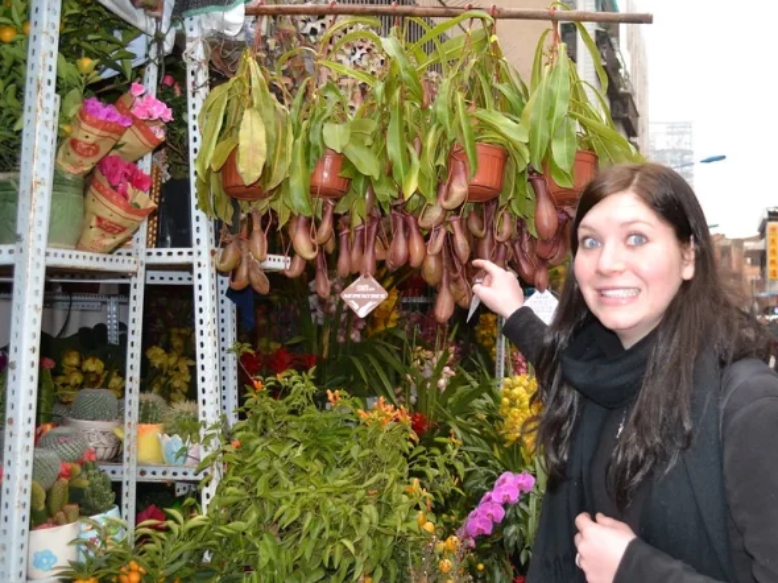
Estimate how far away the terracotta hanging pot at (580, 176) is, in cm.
302.9
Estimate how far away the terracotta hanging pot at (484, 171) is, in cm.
290.8
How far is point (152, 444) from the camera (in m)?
3.586
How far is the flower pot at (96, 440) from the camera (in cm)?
355.9
